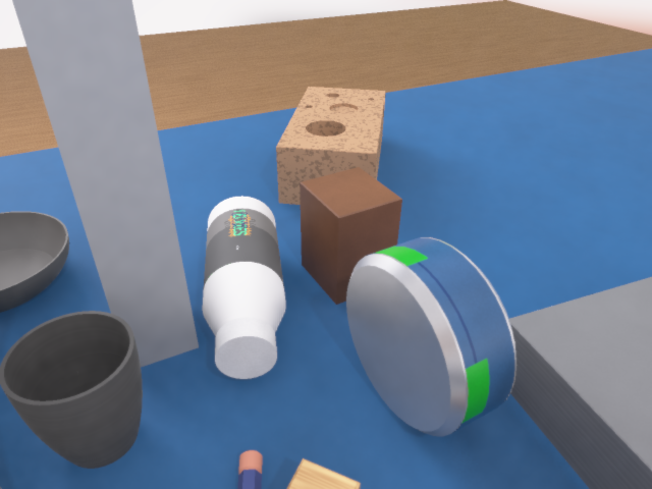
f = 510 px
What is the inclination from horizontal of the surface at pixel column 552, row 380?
90°.
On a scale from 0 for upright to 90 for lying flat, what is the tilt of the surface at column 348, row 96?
90°.
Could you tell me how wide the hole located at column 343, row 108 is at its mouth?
25 millimetres.
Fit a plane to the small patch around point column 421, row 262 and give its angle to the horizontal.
2°.
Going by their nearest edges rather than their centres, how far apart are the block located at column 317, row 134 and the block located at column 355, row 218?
52 millimetres.
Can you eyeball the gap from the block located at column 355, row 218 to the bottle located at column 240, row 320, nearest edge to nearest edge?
15 millimetres.
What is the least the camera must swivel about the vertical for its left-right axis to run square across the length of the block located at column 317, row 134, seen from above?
8°.
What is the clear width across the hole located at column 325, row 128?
33 millimetres.
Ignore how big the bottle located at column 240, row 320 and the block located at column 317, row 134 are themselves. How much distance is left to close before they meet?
63 millimetres.
